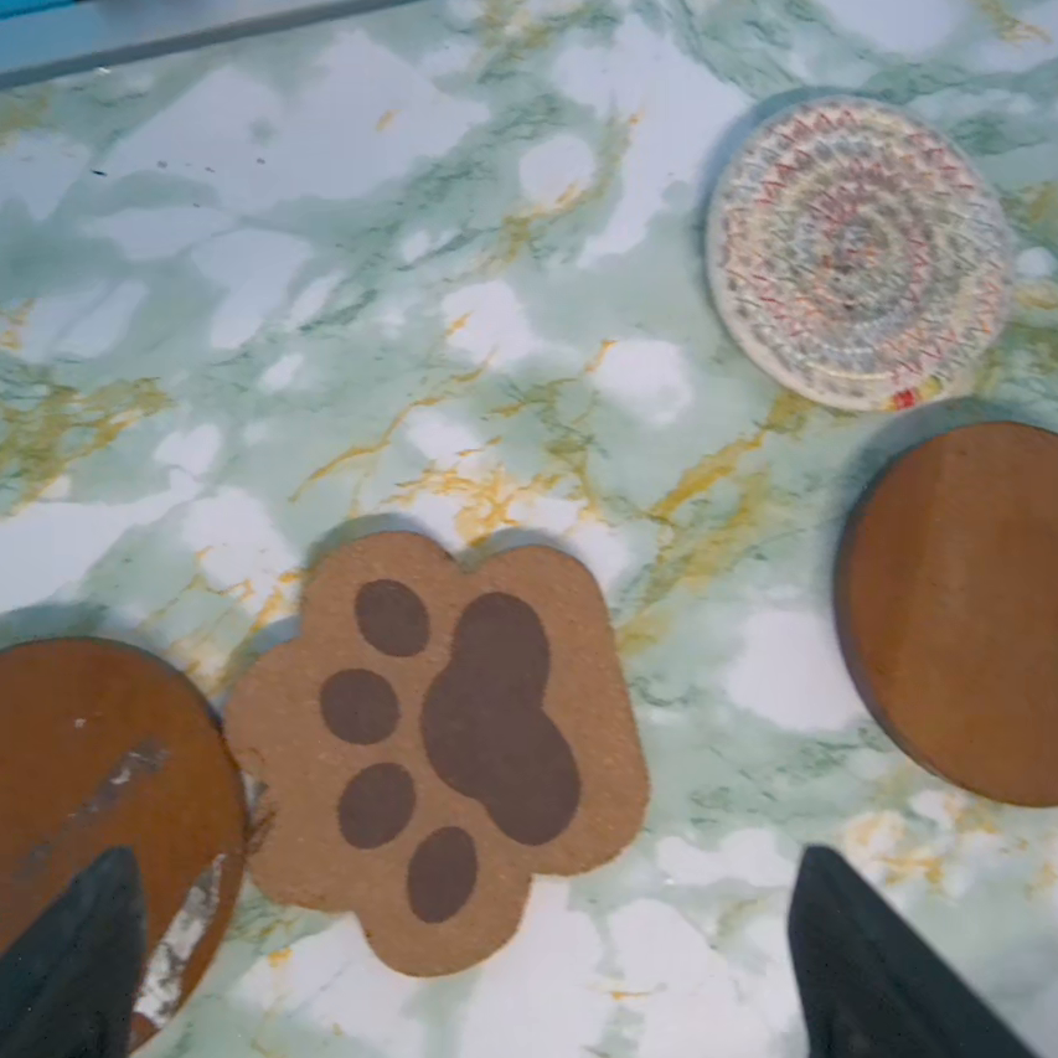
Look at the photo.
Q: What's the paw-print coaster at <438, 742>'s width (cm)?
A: 11.2 centimeters
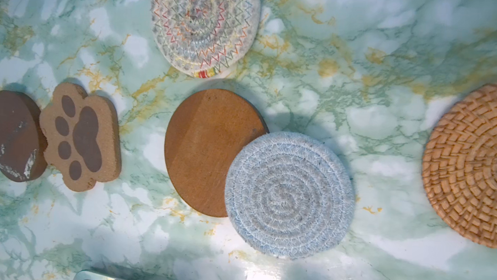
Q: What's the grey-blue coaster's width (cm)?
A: 10.4 centimeters
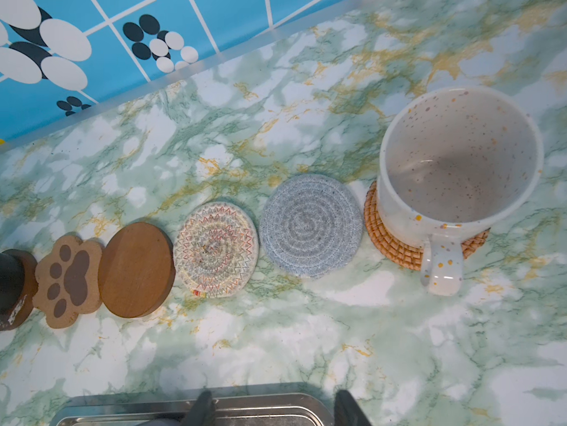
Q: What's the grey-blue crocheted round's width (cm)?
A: 10.4 centimeters
